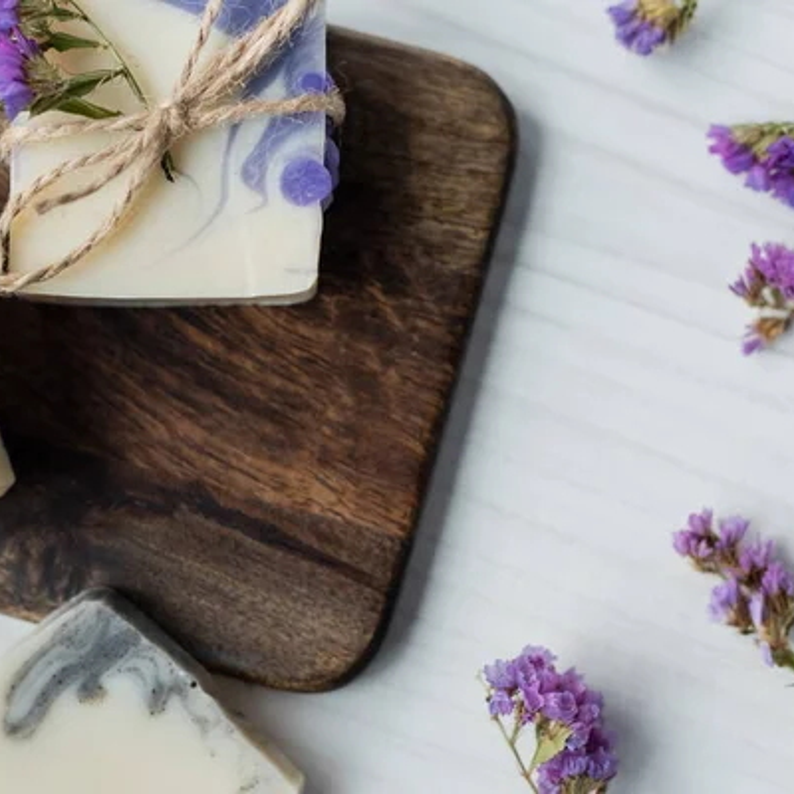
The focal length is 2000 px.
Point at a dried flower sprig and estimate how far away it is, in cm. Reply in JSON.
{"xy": [793, 153], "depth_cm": 46.9}
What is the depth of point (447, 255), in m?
0.477
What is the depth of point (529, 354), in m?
0.488
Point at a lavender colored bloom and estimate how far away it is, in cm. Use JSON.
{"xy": [771, 628], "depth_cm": 46.7}
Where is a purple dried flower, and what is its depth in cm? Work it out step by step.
Pixel: (10, 72)
Edge pixels: (8, 36), (12, 120)
Size in pixels = √((12 − 8)² + (120 − 36)²) = 84 px
Actual size ≈ 1.8 cm
Distance from the camera = focal length × actual size / size in pixels = 2000 × 1.8 / 84 = 42.9 cm
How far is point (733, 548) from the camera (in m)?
0.473
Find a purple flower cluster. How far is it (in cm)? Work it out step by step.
Pixel: (743, 578)
Edge pixels: (695, 513), (787, 650)
Size in pixels = √((787 − 695)² + (650 − 513)²) = 165 px
Actual size ≈ 3.9 cm
Distance from the camera = focal length × actual size / size in pixels = 2000 × 3.9 / 165 = 47.3 cm
